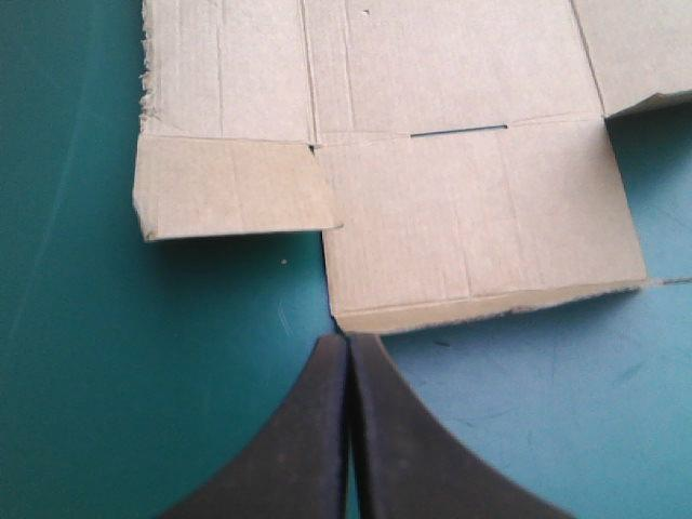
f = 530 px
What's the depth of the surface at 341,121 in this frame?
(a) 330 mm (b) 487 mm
(a) 330 mm
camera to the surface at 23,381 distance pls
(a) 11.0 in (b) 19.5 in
(a) 11.0 in
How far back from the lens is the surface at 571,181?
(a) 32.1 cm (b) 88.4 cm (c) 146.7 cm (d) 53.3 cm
(a) 32.1 cm
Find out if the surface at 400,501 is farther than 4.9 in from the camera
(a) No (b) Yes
(a) No
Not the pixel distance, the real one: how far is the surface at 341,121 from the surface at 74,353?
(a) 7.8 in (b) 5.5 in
(a) 7.8 in
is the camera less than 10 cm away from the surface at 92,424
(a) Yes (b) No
(b) No
